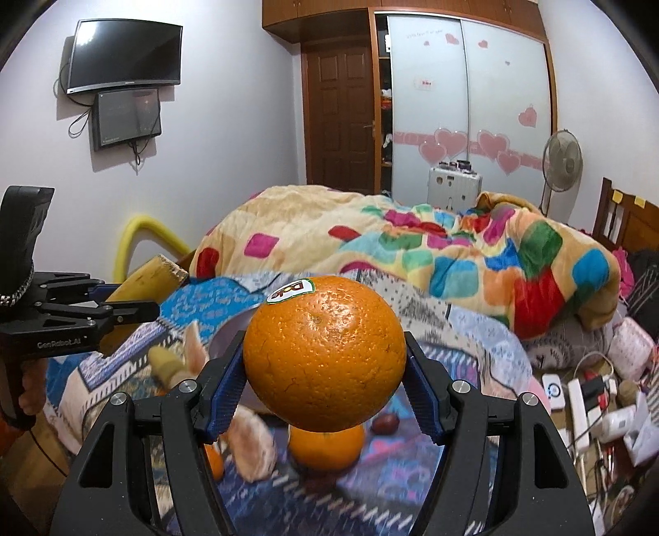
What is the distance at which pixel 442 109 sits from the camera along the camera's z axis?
4.888 feet

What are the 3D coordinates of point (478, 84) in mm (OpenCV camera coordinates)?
(1184, -1430, 1250)

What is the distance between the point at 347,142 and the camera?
7.921 feet

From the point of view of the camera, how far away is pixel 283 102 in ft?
7.167

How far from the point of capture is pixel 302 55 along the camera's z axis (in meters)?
2.052

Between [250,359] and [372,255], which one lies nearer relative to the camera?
[250,359]

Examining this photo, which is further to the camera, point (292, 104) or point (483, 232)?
point (292, 104)

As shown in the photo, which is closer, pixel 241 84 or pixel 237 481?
pixel 237 481

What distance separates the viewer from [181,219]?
4.516 feet

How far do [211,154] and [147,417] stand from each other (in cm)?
181.9

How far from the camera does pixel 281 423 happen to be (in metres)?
0.214

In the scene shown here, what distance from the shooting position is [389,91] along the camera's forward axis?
1.610 meters

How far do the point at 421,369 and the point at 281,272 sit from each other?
0.517 metres

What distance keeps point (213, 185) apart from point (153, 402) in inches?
71.01

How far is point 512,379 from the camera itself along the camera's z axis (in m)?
0.353

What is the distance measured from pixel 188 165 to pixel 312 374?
1.670 metres

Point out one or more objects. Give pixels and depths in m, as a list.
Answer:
- small dark fruit [387,423]: 0.198 m

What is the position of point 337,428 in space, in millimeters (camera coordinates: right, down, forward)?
(5, 55, 78)
